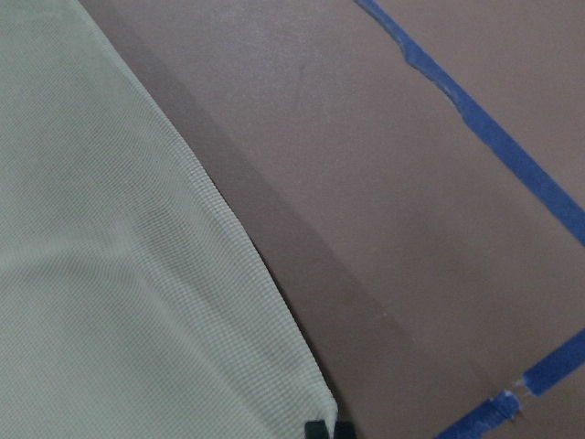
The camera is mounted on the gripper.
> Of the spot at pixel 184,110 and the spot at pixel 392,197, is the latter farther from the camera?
Nope
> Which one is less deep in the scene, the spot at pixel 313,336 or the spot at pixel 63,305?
The spot at pixel 313,336
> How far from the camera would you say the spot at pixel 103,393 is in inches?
8.3 in
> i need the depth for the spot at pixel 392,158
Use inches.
7.8 in
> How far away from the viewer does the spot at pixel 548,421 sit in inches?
6.6 in
